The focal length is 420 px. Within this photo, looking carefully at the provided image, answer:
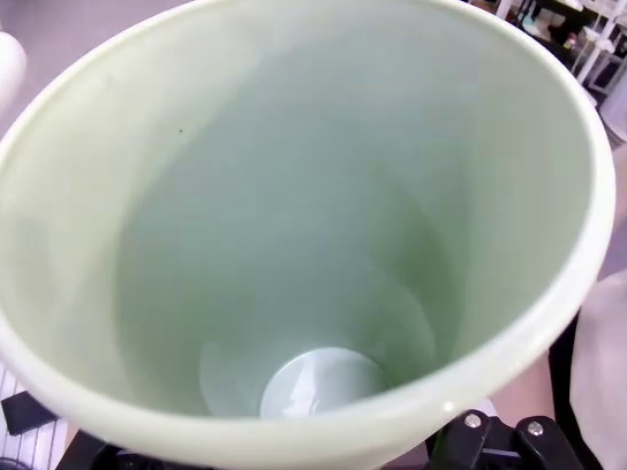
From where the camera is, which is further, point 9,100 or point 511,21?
point 511,21

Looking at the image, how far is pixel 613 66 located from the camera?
7.571 feet

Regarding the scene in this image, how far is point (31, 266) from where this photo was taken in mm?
78

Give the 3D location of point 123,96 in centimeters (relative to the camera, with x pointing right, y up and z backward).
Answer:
(-5.4, 4.0, -10.7)

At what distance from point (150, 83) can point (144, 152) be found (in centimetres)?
2.1

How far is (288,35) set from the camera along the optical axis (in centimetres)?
11.7

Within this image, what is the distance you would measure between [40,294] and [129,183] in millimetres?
49

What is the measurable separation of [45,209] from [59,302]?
2.4cm

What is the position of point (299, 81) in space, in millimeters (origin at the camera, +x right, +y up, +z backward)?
(-5, 49, -126)

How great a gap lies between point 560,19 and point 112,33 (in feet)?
9.506

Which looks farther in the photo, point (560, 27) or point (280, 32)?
point (560, 27)

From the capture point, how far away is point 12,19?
2.442 meters

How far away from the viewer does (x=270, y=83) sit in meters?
0.127

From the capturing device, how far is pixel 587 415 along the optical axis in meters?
0.441

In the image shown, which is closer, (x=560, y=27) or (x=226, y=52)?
(x=226, y=52)

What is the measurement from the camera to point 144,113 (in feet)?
0.374

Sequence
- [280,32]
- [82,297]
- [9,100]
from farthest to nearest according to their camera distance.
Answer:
[9,100] → [280,32] → [82,297]

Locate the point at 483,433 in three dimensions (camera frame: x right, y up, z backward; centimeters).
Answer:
(4.2, -4.9, -8.9)

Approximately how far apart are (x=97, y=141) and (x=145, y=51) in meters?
0.029

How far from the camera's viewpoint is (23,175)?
0.269 feet

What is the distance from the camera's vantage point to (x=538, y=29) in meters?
2.058

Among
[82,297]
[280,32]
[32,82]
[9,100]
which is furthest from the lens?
[32,82]
